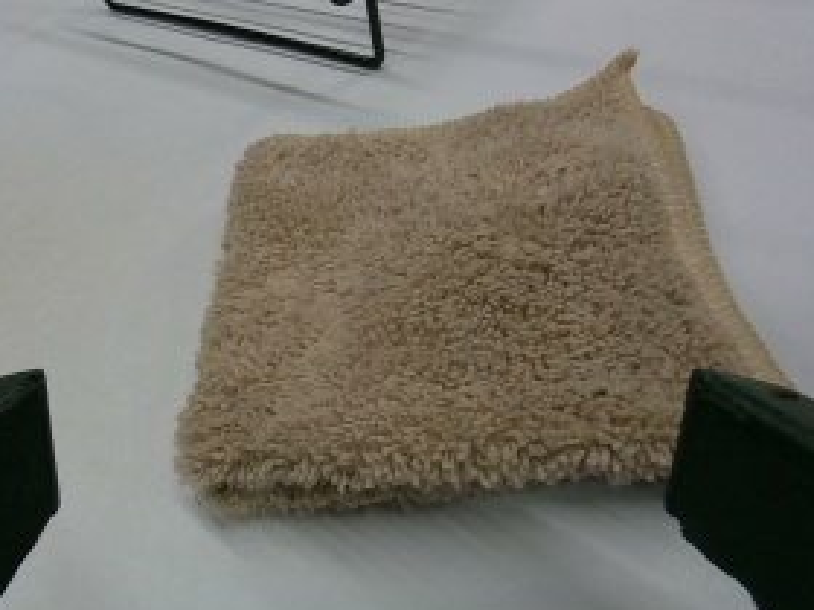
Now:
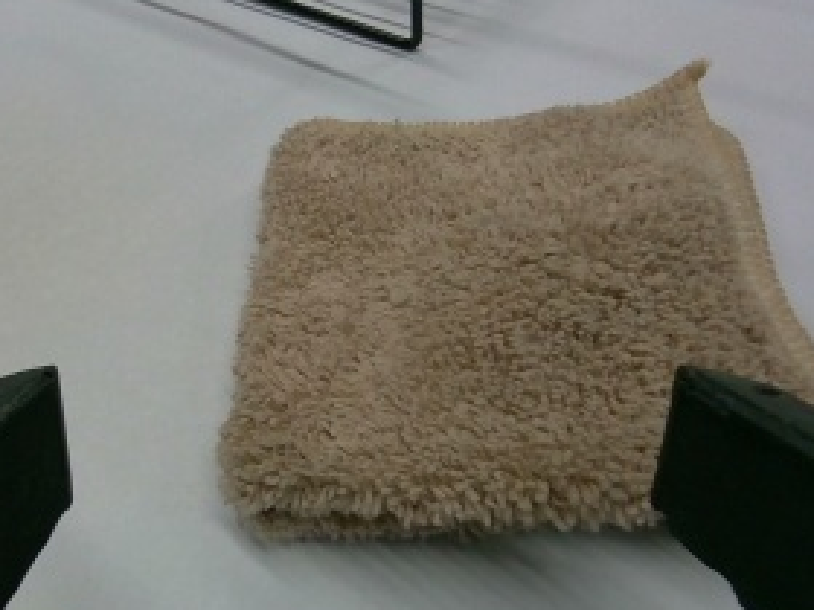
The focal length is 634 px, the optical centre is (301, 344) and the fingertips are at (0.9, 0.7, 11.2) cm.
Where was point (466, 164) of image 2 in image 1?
[415, 164]
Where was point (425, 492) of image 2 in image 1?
[357, 458]
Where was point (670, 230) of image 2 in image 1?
[596, 208]
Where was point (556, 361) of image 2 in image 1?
[483, 333]
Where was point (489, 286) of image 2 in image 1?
[423, 269]
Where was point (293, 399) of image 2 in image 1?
[244, 384]
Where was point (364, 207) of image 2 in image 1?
[317, 210]
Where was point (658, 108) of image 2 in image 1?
[594, 99]
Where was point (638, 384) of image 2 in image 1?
[563, 351]
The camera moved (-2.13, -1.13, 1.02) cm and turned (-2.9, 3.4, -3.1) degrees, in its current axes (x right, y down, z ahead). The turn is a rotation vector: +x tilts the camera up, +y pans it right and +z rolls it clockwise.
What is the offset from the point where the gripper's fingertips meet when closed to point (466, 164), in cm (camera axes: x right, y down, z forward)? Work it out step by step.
In image 1: (415, 164)
Lens distortion: small
Corrected for the turn = (415, 164) rotated by (2.9, -3.4, 3.1) degrees = (388, 136)
Shift in x = 388 - 466 = -78 px
Pixels from centre = 388 - 301 = 87 px
Depth = (focal length · move right - pixels from centre · move ahead) / shift = (634 · (-2.13) - 87 · 1.02) / (-78) = (-1350.42 - 88.74) / (-78) = -1439.16 / (-78) = 18.5 cm
Right of the camera = (x - centre x) · depth / focal length = (466 - 301) · 18.5 / 634 = 4.8 cm
Down from the camera = (y - centre y) · depth / focal length = (164 - 344) · 18.5 / 634 = -5.3 cm
From the fingertips = (right, down, depth) - fingertips = (4.8, -5.3, 18.5) - (0.9, 0.7, 11.2) = (3.9, -6.0, 7.3) cm
Would the fingertips close on that exact spot? no
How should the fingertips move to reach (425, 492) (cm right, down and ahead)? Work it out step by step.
In image 1: (357, 458)
Lens distortion: small
Corrected for the turn = (357, 458) rotated by (2.9, -3.4, 3.1) degrees = (314, 427)
Shift in x = 314 - 425 = -111 px
Pixels from centre = 314 - 301 = 13 px
Depth = (focal length · move right - pixels from centre · move ahead) / shift = (634 · (-2.13) - 13 · 1.02) / (-111) = (-1350.42 - 13.26) / (-111) = -1363.68 / (-111) = 12.3 cm
Right of the camera = (x - centre x) · depth / focal length = (425 - 301) · 12.3 / 634 = 2.4 cm
Down from the camera = (y - centre y) · depth / focal length = (492 - 344) · 12.3 / 634 = 2.9 cm
From the fingertips = (right, down, depth) - fingertips = (2.4, 2.9, 12.3) - (0.9, 0.7, 11.2) = (1.5, 2.2, 1.1) cm
Would the fingertips close on that exact spot? no
